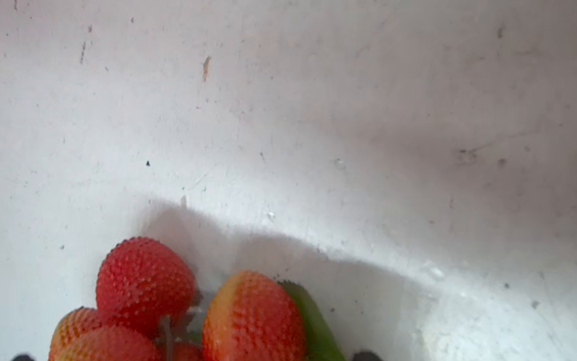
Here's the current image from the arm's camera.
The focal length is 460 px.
(1) What's the as-the-crow-flies distance from the surface at 36,21 to the surface at 205,270? Report lengths in centimetres. Format: JSON
Solution: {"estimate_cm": 14.6}
(2) Estimate how far from the lens the surface at 36,21 is. Report lengths in centimetres. Format: JSON
Solution: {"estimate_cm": 21.2}
(3) Camera-to-surface at 179,266 range? Report lengths in centimetres. Format: JSON
Solution: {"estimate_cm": 18.5}
(4) ok so the surface at 556,268 and the surface at 82,176, which one is further away from the camera in this shot
Format: JSON
Solution: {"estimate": "surface at 82,176"}
(5) At what distance from the camera does the surface at 322,340 appear? Report lengths in centimetres. Format: JSON
Solution: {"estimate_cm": 17.5}
(6) What depth does the camera see the surface at 315,182 at? Report lengths in centimetres. Format: JSON
Solution: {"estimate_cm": 17.8}
(7) need distance the surface at 322,340 to the surface at 82,176
Report lengths in centimetres. Format: JSON
Solution: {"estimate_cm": 13.0}
(8) How far does the surface at 205,270 lie from the point of view of this shot? Report lengths in centimetres. Format: JSON
Solution: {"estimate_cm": 20.0}
